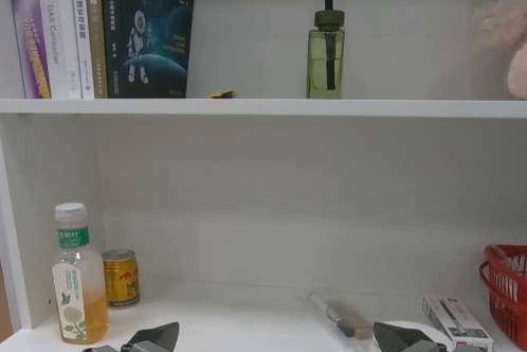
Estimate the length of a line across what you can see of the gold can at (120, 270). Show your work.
Actual span ≈ 9.5 cm
Opposite edges: (119, 250), (124, 305)
Span in pixels = √((124 - 119)² + (305 - 250)²) = 55 px
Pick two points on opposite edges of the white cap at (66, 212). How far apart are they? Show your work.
Actual span ≈ 3.9 cm
Opposite edges: (55, 214), (85, 211)
Span in pixels = √((85 - 55)² + (214 - 211)²) = 30 px
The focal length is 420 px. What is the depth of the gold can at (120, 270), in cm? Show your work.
Distance from the camera = focal length · actual span / span in pixels = 420 · 9.5 / 55 = 72.5 cm
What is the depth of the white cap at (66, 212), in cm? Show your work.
Distance from the camera = focal length · actual span / span in pixels = 420 · 3.9 / 30 = 54.6 cm
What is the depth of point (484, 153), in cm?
68.9
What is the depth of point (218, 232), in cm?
80.9
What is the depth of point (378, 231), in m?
0.756
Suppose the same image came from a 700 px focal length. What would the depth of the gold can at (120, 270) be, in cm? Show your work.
Distance from the camera = focal length · actual span / span in pixels = 700 · 9.5 / 55 = 120.9 cm
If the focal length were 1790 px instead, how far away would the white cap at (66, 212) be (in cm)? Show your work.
Distance from the camera = focal length · actual span / span in pixels = 1790 · 3.9 / 30 = 232.7 cm
